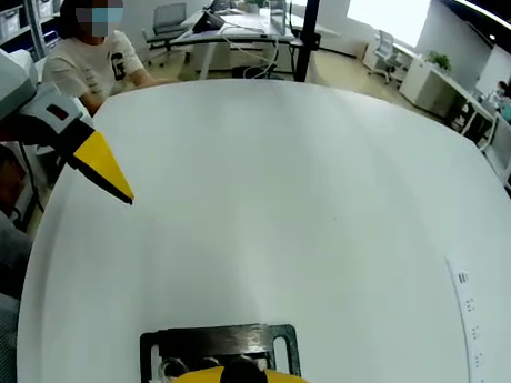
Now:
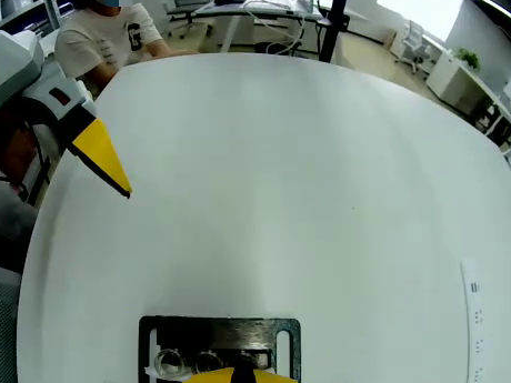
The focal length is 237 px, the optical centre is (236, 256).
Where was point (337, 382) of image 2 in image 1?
[337, 381]
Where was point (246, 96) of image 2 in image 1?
[227, 120]
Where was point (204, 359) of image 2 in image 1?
[207, 363]
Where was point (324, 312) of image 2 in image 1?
[317, 315]
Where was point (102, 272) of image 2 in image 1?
[100, 292]
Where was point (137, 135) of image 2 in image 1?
[127, 162]
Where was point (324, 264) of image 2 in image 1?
[313, 271]
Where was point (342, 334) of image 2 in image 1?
[337, 335]
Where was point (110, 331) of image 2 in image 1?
[110, 348]
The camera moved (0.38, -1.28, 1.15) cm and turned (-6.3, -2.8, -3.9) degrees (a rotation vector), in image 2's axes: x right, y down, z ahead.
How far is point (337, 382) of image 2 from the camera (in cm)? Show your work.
Same point in image 1: (337, 381)
Lens distortion: too large to triangulate
Depth by eye ≈ 18.0 cm
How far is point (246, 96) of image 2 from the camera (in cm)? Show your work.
Same point in image 1: (227, 120)
Lens distortion: too large to triangulate
Depth by eye ≈ 30.0 cm
